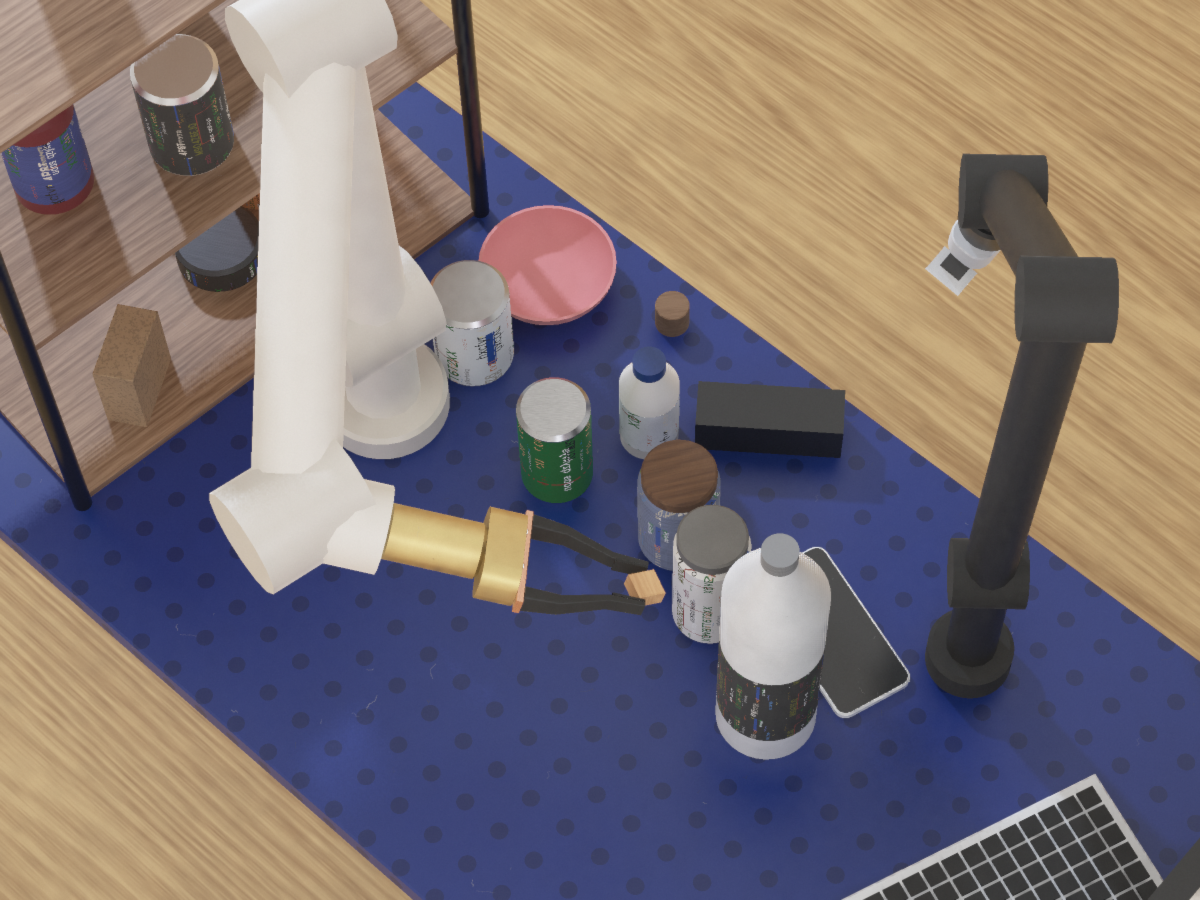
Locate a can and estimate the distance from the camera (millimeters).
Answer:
[183, 106], 2326 millimeters

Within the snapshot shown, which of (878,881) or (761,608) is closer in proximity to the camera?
(761,608)

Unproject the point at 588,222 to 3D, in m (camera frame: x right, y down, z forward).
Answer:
(-0.011, -0.217, 2.669)

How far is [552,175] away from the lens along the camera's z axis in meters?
3.87

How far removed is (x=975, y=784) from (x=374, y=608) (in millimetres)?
553

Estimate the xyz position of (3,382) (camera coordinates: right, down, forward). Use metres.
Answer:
(-0.557, -0.063, 2.620)

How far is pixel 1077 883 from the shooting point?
2354 millimetres

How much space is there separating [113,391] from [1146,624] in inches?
37.47

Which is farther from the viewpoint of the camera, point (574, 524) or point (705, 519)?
point (574, 524)

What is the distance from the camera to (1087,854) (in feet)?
7.78

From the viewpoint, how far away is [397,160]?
107.74 inches

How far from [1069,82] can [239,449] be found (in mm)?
1751

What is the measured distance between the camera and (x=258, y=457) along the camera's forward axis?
2.13 m

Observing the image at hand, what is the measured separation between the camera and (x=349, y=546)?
2.13 m

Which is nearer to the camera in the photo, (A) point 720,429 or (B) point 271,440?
(B) point 271,440

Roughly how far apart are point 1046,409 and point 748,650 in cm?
38.1

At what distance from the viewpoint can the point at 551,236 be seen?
2.69 metres

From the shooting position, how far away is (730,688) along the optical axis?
7.682ft
